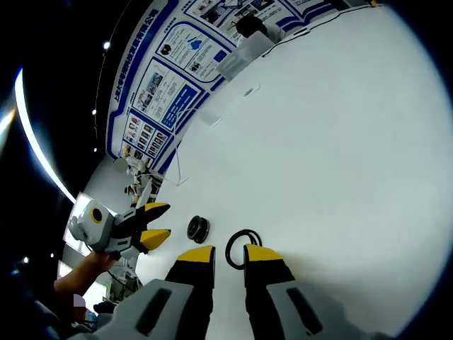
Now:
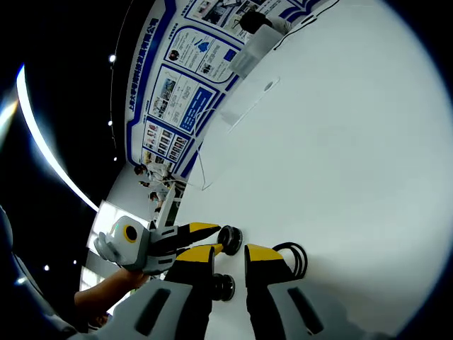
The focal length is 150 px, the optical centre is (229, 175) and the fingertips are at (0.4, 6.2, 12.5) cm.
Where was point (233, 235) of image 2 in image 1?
[201, 224]
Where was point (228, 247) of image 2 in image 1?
[196, 235]
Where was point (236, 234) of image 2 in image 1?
[204, 224]
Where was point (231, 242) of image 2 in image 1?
[198, 231]
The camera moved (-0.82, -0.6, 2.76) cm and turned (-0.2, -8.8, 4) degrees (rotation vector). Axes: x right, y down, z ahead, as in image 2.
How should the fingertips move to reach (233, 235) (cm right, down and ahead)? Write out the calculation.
Same point in image 1: (201, 224)
Lens distortion: too large to triangulate
Estimated depth: about 18.8 cm
Right of the camera: about 0.6 cm
Down from the camera: about 8.0 cm
From the fingertips = (right, down, depth) - fingertips = (0.6, 8.0, 18.8) - (0.4, 6.2, 12.5) = (0.2, 1.8, 6.3) cm
Is that point where the fingertips would close? no
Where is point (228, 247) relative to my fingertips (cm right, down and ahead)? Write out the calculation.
Same point in image 1: (196, 235)
Lens distortion: too large to triangulate
Estimated depth: about 18.4 cm
Right of the camera: about -0.1 cm
Down from the camera: about 9.6 cm
From the fingertips = (right, down, depth) - fingertips = (-0.1, 9.6, 18.4) - (0.4, 6.2, 12.5) = (-0.5, 3.4, 5.9) cm
Is that point where the fingertips would close? no
